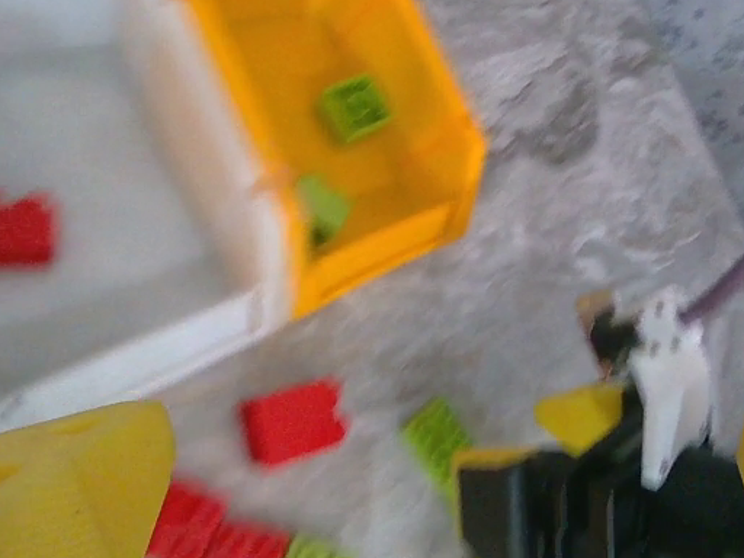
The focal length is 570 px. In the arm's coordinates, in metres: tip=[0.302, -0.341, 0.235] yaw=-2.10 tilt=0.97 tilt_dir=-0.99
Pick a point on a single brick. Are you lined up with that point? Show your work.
Single brick: pixel (12, 230)
Where the gripper would land, going straight down: (204, 443)
Gap right in the image ~ -0.090 m
Gap up in the image ~ 0.077 m
Image right, in the arm's axes = (cos(yaw), sin(yaw)) = (cos(-2.10), sin(-2.10)) = (-0.505, -0.863)
Image up, in the arm's axes = (-sin(yaw), cos(yaw)) = (0.863, -0.505)
Move = gap right * image right + gap up * image up = -0.090 * (-0.505, -0.863) + 0.077 * (0.863, -0.505) = (0.112, 0.039) m
Target = tip + move = (0.302, -0.341) + (0.112, 0.039) = (0.414, -0.302) m
Length of the move = sqrt(0.112**2 + 0.039**2) = 0.119 m
Lined up (within 0.02 m)? 0.119 >= 0.02, so no
